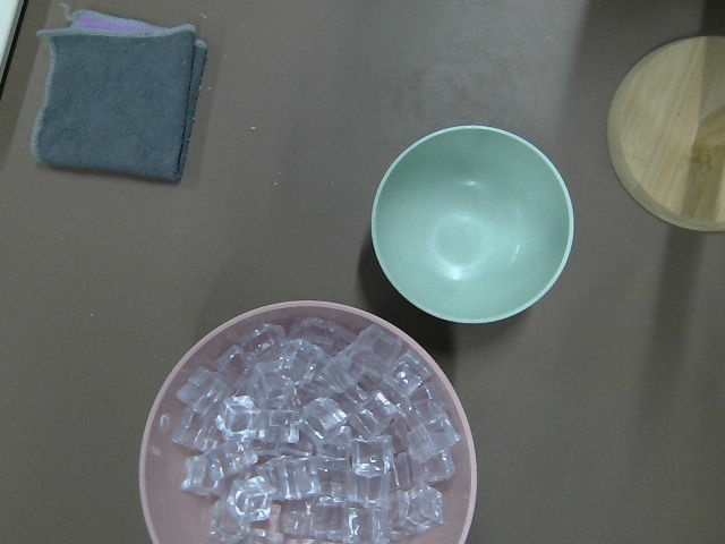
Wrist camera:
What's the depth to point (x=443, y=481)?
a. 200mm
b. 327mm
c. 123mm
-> b.
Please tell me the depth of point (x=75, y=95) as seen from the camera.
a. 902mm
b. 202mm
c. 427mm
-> c.
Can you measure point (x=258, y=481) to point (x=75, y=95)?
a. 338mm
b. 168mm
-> a.
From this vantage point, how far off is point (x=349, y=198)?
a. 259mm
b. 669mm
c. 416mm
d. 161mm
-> c.
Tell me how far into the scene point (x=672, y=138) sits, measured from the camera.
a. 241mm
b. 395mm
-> b.
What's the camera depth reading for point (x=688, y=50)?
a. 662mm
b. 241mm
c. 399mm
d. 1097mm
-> c.
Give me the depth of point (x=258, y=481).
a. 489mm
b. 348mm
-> b.
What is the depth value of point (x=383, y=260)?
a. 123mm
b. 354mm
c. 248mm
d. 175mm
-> b.
